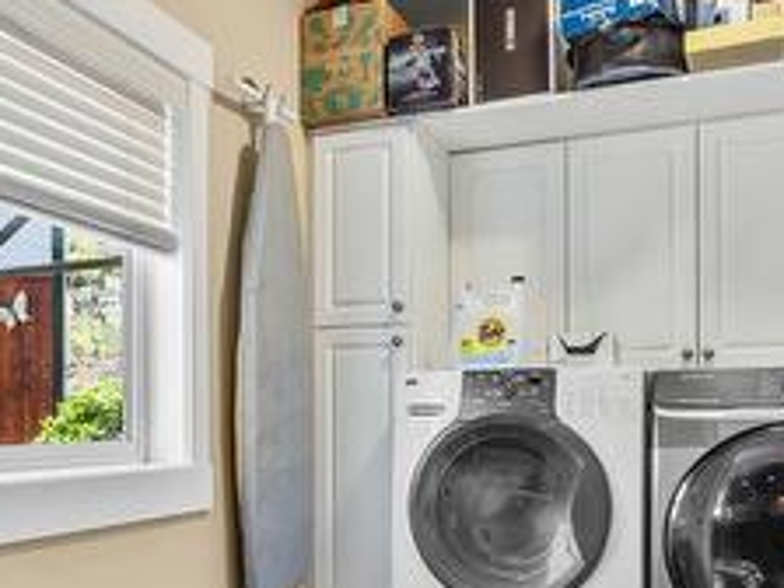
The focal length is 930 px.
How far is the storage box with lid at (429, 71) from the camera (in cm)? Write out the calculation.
Edge pixels: (424, 28), (424, 113)
Physical span ≈ 25.1 cm
Span in the image = 113 - 28 = 85 px
Distance = focal length × physical span / span in the image = 930 × 25.1 / 85 = 274.6 cm
